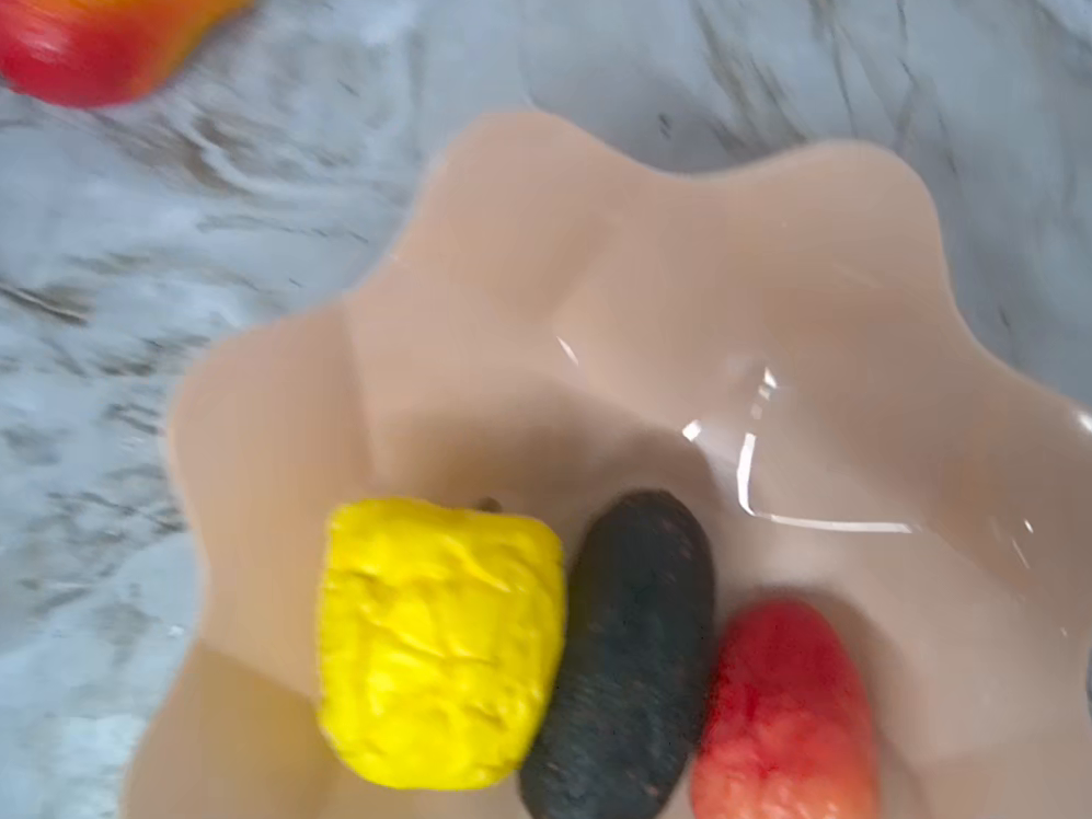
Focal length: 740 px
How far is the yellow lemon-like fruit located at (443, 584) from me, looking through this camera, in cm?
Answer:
The depth is 16.5 cm.
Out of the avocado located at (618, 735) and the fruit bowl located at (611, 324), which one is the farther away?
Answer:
Farther: the fruit bowl
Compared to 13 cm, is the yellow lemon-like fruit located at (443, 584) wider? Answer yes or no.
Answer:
No.
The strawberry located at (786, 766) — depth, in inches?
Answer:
It's about 7.2 in away.
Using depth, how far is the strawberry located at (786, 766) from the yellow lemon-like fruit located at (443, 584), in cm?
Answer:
I get 9.5 cm.
